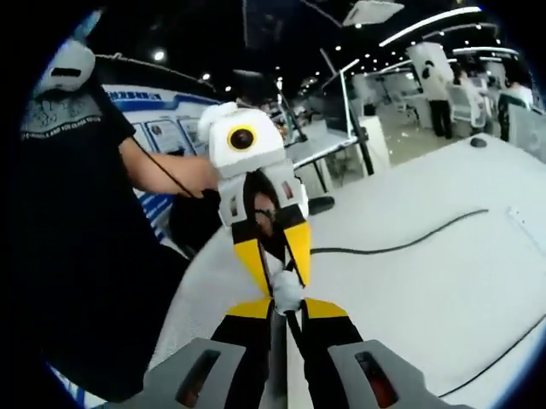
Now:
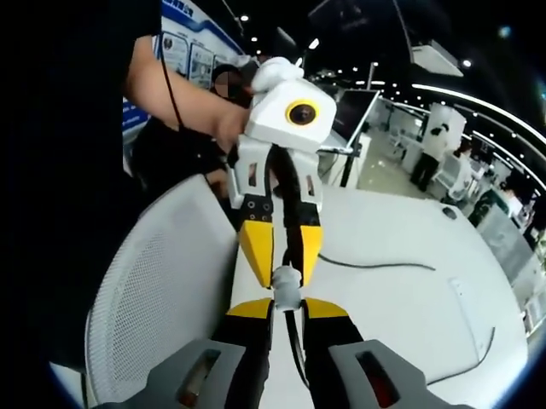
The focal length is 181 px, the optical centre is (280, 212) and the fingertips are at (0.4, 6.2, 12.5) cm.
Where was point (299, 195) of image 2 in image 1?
[279, 203]
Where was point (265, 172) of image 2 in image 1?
[246, 199]
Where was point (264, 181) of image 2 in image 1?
[244, 207]
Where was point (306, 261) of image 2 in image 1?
[299, 260]
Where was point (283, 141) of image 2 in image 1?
[247, 166]
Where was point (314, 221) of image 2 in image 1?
[297, 220]
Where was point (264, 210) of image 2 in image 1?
[250, 230]
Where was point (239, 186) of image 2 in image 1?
[225, 220]
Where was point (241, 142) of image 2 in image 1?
[219, 186]
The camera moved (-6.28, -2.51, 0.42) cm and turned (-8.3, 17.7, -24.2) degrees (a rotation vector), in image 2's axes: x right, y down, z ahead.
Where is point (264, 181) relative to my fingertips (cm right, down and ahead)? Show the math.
Same point in image 1: (244, 207)
Lens distortion: small
With the camera's turn undone = (244, 207) rotated by (8.3, -17.7, 24.2) degrees = (192, 150)
Disparity in x = 192 - 264 = -72 px
Pixels from centre = 192 - 280 = -88 px
Depth = (focal length * move right - pixels from centre * move ahead) / disparity = (181 * (-6.28) - (-88) * 0.42) / (-72) = (-1136.68 - (-36.96)) / (-72) = -1099.72 / (-72) = 15.3 cm
Right of the camera = (x - centre x) * depth / focal length = (264 - 280) * 15.3 / 181 = -1.4 cm
Down from the camera = (y - centre y) * depth / focal length = (181 - 212) * 15.3 / 181 = -2.6 cm
Offset = (right, down, depth) - fingertips = (-1.4, -2.6, 15.3) - (0.4, 6.2, 12.5) = (-1.8, -8.8, 2.8) cm
Would the fingertips close on that exact spot? no
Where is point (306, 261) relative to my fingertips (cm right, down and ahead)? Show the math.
Same point in image 1: (299, 260)
Lens distortion: small
With the camera's turn undone = (299, 260) rotated by (8.3, -17.7, 24.2) degrees = (228, 226)
Disparity in x = 228 - 306 = -78 px
Pixels from centre = 228 - 280 = -52 px
Depth = (focal length * move right - pixels from centre * move ahead) / disparity = (181 * (-6.28) - (-52) * 0.42) / (-78) = (-1136.68 - (-21.84)) / (-78) = -1114.84 / (-78) = 14.3 cm
Right of the camera = (x - centre x) * depth / focal length = (306 - 280) * 14.3 / 181 = 2.1 cm
Down from the camera = (y - centre y) * depth / focal length = (261 - 212) * 14.3 / 181 = 3.9 cm
Offset = (right, down, depth) - fingertips = (2.1, 3.9, 14.3) - (0.4, 6.2, 12.5) = (1.7, -2.3, 1.8) cm
Would the fingertips close on that exact spot? no
